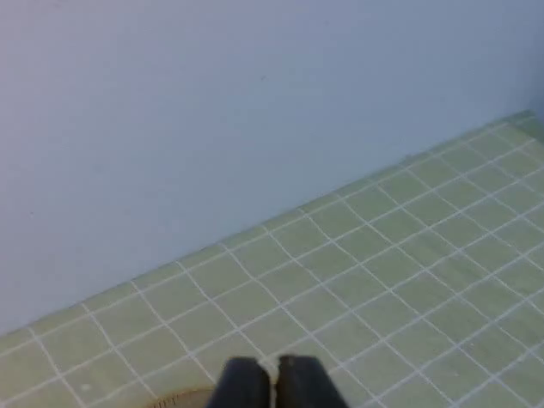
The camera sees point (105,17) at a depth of 491 mm.
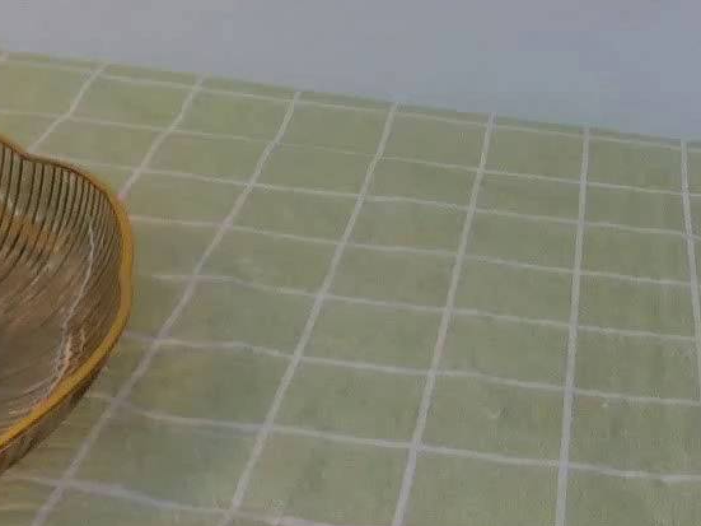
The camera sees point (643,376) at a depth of 402 mm.
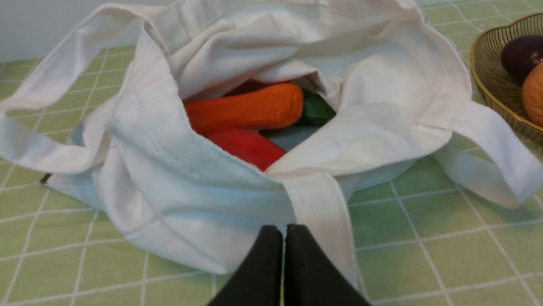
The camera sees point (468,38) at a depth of 411 mm.
